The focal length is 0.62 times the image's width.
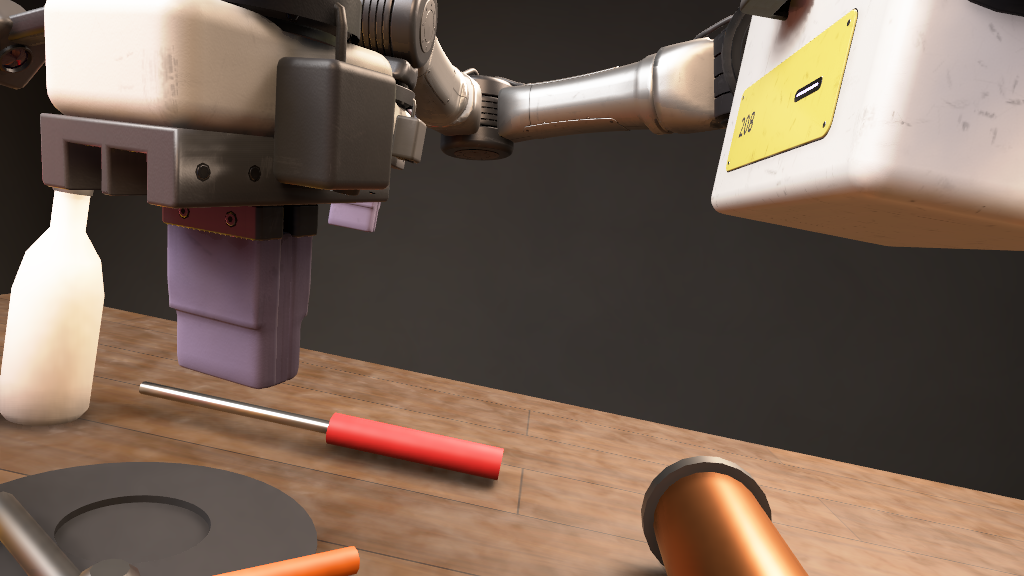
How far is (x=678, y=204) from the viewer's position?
269.8 cm

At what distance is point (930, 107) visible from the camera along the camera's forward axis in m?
0.301

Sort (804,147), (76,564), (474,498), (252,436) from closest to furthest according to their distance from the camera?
(804,147)
(76,564)
(474,498)
(252,436)

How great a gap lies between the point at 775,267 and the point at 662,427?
1.751 meters

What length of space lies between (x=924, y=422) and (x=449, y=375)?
2017 mm

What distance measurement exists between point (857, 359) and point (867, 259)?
420mm

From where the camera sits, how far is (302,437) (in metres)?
0.803

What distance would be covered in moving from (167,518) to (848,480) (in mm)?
1031

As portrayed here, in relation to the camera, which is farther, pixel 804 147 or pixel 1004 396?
pixel 1004 396

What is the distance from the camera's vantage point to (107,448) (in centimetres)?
67.0

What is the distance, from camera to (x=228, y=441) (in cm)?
74.7

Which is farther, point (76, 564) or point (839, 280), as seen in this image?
point (839, 280)

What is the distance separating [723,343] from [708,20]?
1.333 meters

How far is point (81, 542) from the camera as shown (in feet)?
1.483

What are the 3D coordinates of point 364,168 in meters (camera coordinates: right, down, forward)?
(-0.044, -0.036, 0.194)

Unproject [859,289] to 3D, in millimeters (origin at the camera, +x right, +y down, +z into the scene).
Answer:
(1445, 6, 2683)

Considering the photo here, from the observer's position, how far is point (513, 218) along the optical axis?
274.3cm

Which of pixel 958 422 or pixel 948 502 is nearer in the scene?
pixel 948 502

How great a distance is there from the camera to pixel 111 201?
2841 mm

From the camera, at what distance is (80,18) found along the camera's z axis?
165 millimetres

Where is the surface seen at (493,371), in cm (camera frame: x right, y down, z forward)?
(-8.0, 36.3, 280.3)

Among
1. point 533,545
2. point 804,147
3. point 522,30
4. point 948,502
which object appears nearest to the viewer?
point 804,147

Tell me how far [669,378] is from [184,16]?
9.019ft
